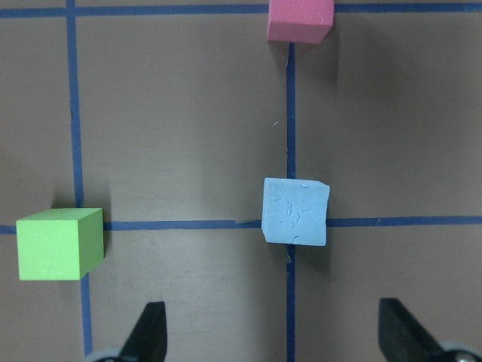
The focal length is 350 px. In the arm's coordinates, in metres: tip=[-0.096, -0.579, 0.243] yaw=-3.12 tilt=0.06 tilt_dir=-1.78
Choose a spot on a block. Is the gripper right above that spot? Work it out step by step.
Block: pixel (59, 240)
Spot straight below the gripper: (252, 220)
Gap right in the picture ≈ -0.192 m
Gap up in the picture ≈ -0.006 m
Picture right, in the arm's axes = (cos(yaw), sin(yaw)) = (cos(-3.12), sin(-3.12)) = (-1.000, -0.022)
Picture up, in the arm's axes = (-sin(yaw), cos(yaw)) = (0.022, -1.000)
Move = gap right × picture right + gap up × picture up = -0.192 × (-1.000, -0.022) + (-0.006) × (0.022, -1.000) = (0.192, 0.010) m
New position = tip + move = (-0.096, -0.579) + (0.192, 0.010) = (0.096, -0.569) m
Length of the move = √(0.192² + 0.010²) = 0.192 m
Lined up (within 0.02 m)? 0.192 ≥ 0.02, so no
